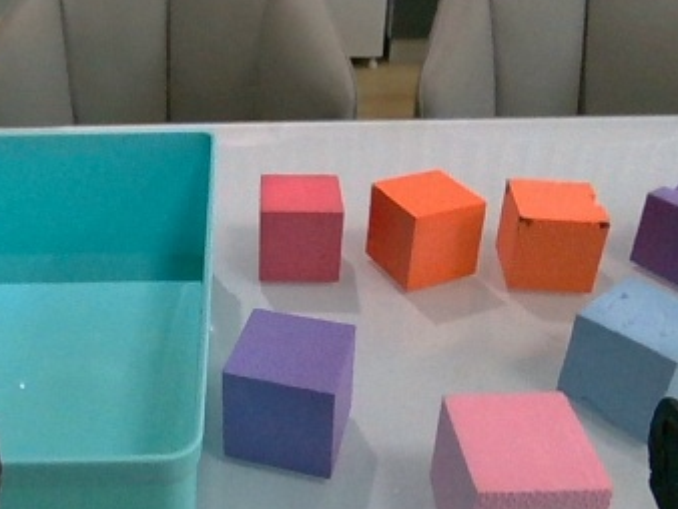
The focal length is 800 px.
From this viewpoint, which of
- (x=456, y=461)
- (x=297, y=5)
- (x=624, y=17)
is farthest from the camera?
(x=624, y=17)

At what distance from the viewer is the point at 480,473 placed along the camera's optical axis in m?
0.35

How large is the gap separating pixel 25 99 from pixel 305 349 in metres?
0.68

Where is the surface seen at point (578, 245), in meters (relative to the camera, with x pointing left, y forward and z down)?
(-0.161, 0.573, -0.006)

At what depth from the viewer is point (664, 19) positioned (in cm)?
108.8

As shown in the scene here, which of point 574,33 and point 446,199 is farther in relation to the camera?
point 574,33

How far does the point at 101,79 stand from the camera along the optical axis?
100.9 cm

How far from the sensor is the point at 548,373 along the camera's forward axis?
522 millimetres

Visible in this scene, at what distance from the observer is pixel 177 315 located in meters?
0.54

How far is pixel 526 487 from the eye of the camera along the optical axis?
35.1 cm

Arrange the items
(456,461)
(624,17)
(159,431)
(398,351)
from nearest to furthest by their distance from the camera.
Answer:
(456,461)
(159,431)
(398,351)
(624,17)

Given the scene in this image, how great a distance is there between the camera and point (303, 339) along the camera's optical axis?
16.74 inches

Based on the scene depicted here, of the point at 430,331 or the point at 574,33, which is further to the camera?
the point at 574,33

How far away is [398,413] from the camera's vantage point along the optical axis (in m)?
0.48

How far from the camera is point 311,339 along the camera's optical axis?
1.397ft

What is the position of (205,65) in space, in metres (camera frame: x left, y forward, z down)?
(0.172, 1.010, -0.243)

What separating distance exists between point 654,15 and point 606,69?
0.09 meters

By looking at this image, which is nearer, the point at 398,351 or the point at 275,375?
the point at 275,375

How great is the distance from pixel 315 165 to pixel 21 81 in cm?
41.8

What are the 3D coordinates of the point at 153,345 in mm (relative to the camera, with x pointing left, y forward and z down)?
(121, 512, 59)

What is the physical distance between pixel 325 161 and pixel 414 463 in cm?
39.6

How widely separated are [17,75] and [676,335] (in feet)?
2.57

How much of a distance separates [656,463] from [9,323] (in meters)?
0.49
